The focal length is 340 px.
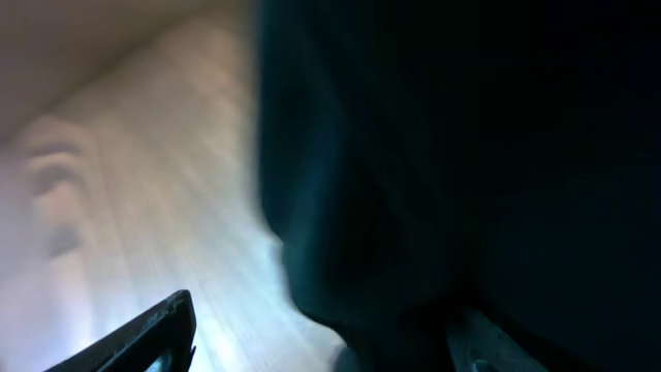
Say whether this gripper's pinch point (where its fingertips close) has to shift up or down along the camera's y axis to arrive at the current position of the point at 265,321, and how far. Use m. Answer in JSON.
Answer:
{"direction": "down", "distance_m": 0.085}

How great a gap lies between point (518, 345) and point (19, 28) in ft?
2.382

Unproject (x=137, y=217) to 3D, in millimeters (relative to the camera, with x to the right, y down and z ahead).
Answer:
(-227, 39, 399)

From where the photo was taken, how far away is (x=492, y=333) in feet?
0.237

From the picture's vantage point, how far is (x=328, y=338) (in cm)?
27.2

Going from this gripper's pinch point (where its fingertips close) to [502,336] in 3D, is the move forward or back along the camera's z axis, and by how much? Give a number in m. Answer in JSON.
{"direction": "back", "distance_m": 0.026}

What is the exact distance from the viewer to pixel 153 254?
36.3 centimetres

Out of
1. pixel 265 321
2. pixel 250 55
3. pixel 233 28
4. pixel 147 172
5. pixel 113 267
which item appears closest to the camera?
pixel 265 321

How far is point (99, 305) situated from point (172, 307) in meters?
0.346

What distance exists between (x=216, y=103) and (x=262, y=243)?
245 mm

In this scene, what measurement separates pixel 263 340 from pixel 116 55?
0.596m

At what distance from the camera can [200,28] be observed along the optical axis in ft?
2.033

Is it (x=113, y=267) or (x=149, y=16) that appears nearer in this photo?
(x=113, y=267)

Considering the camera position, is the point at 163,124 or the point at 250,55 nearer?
the point at 163,124

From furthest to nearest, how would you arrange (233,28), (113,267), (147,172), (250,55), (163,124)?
(233,28)
(250,55)
(163,124)
(147,172)
(113,267)

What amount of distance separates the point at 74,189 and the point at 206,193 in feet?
0.716

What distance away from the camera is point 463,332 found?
3.36 inches

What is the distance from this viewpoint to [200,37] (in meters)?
0.600

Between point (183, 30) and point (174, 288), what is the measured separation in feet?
1.676

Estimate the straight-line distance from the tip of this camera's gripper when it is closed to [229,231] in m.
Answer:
0.279

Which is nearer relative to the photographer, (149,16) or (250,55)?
(250,55)

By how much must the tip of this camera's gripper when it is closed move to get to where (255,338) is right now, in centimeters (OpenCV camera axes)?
(-6.1, 9.7, 19.3)

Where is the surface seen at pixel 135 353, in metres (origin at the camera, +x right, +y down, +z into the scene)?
(-0.037, 0.033, 0.064)

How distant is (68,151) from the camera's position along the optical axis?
20.19 inches

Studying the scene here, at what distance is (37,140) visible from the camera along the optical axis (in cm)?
55.4

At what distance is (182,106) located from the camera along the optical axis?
498 millimetres

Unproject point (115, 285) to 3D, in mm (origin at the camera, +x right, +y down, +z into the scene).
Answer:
(-226, 108, 354)
